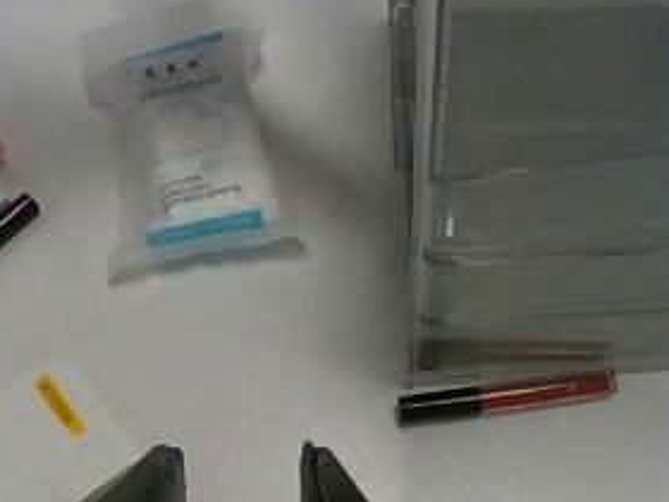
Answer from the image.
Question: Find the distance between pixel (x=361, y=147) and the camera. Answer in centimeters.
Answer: 54.8 cm

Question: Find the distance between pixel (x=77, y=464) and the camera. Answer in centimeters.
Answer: 43.5 cm

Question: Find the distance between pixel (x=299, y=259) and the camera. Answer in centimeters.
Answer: 50.7 cm

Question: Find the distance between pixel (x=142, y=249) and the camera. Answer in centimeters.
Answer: 51.6 cm

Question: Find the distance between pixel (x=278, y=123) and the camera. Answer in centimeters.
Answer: 56.1 cm

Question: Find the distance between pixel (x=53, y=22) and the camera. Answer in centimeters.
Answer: 62.0 cm

